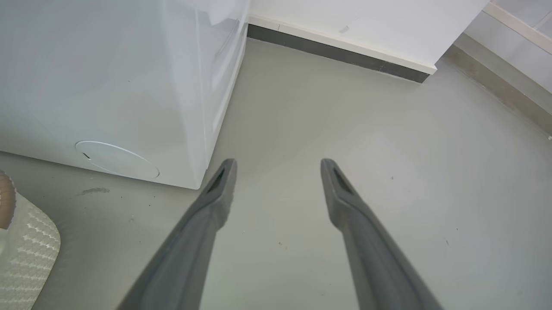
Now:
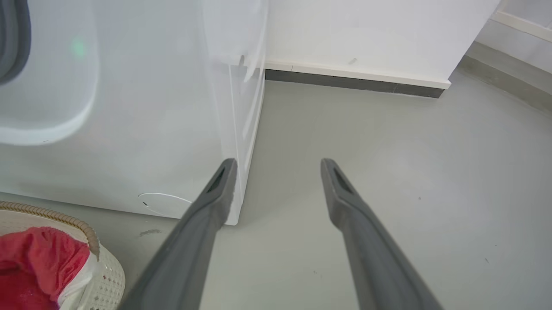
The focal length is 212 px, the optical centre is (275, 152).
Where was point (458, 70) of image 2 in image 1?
[443, 58]
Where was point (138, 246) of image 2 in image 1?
[79, 206]
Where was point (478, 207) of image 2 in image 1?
[444, 192]
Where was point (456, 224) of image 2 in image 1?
[422, 206]
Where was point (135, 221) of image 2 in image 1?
[76, 177]
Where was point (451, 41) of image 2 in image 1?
[446, 23]
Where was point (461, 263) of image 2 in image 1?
[423, 244]
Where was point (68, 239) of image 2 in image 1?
out of view
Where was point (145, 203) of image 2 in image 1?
[86, 155]
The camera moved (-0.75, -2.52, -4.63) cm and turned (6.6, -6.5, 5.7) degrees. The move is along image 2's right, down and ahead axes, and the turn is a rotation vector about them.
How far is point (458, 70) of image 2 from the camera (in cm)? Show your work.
In image 1: (443, 58)
Lens distortion: too large to triangulate
Depth ≈ 97.6 cm
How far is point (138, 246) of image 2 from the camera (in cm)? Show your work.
In image 1: (79, 206)
Lens distortion: too large to triangulate
Depth ≈ 41.1 cm
